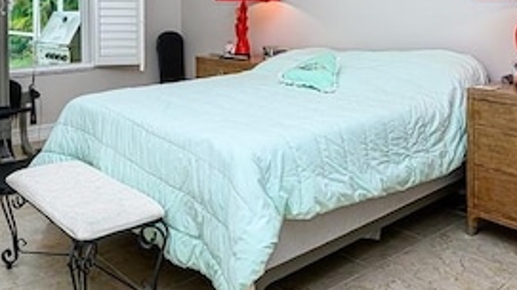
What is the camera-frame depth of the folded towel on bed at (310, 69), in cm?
317.8
